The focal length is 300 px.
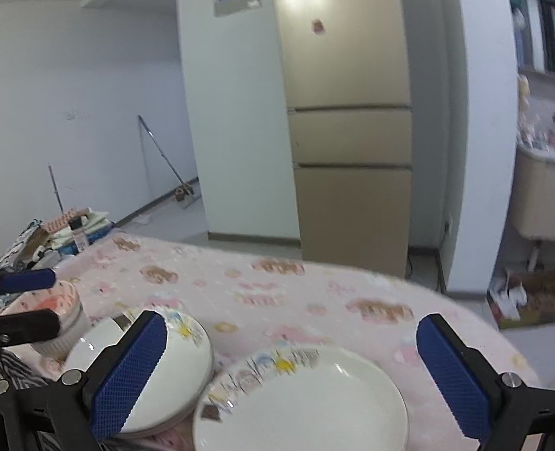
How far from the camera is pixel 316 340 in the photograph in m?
0.368

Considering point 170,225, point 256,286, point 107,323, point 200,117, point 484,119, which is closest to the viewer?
point 107,323

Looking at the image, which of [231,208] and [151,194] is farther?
[151,194]

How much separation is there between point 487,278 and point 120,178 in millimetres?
3260

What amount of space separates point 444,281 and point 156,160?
3.167 meters

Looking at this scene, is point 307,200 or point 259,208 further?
point 259,208

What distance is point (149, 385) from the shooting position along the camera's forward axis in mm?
304

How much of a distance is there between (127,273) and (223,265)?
216 mm

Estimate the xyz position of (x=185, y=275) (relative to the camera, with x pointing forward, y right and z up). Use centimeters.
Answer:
(54.8, -17.8, -9.5)

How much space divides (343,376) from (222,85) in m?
1.901

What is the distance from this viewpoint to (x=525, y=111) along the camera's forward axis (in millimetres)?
882

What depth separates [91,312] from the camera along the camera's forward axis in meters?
0.451

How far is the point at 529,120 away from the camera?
1.000 metres

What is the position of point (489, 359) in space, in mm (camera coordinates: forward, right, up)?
(276, 263, -168)

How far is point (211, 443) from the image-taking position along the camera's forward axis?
0.222 meters

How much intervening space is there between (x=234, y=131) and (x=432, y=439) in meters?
1.953

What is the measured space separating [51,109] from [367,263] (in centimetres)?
279.4

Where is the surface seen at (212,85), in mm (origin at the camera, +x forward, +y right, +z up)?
(1818, -445, 939)

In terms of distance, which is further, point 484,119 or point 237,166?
point 237,166

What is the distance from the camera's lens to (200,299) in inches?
18.74

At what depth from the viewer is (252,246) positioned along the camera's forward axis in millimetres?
2181

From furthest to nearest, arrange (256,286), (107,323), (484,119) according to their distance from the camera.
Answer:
(484,119)
(256,286)
(107,323)

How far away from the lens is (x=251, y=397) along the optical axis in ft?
0.939
